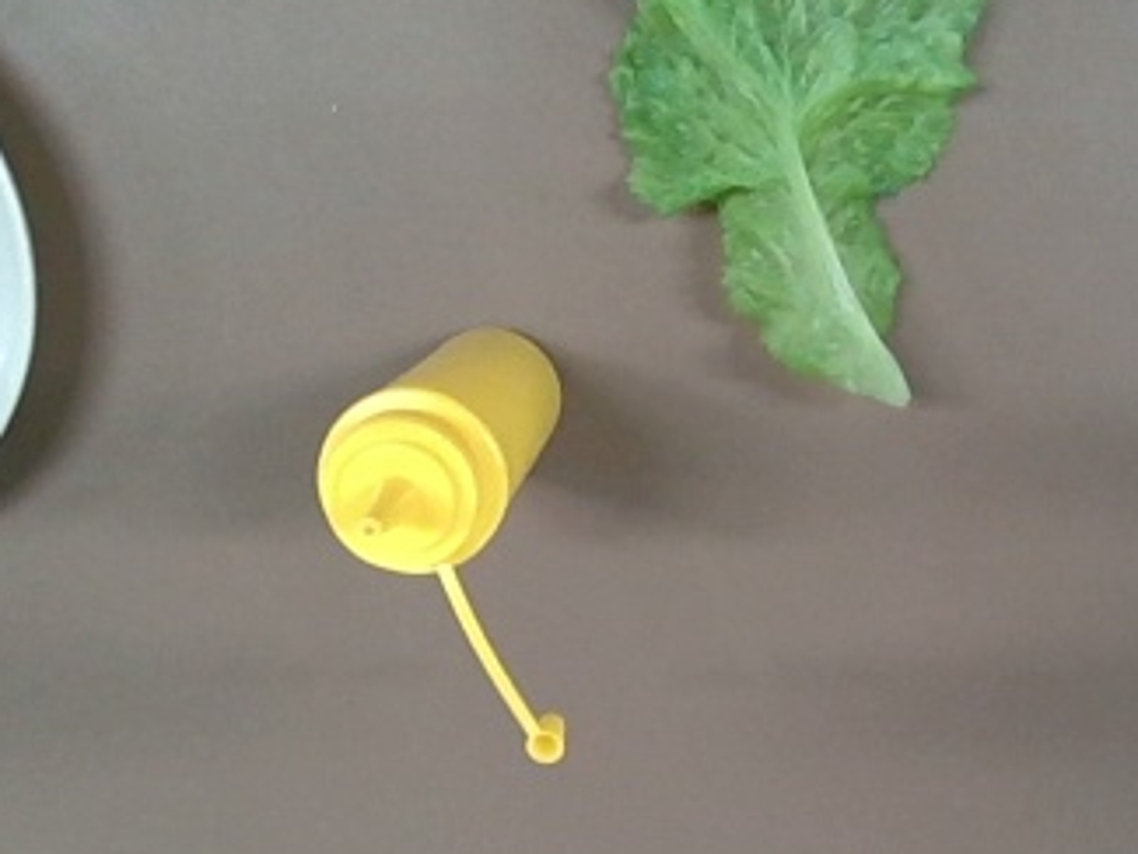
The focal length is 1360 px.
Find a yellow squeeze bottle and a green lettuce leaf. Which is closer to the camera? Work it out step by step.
Yellow squeeze bottle: at (421, 467), depth ≈ 32.6 cm
Green lettuce leaf: at (789, 71), depth ≈ 42.0 cm
Comparison: 32.6 < 42.0
Answer: yellow squeeze bottle
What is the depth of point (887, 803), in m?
0.52
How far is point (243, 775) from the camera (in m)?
0.52
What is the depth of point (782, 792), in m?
0.52
